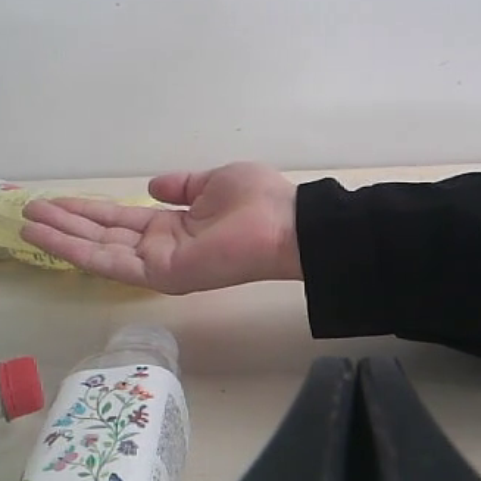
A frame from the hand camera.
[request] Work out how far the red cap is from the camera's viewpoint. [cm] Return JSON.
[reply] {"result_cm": 39.2}
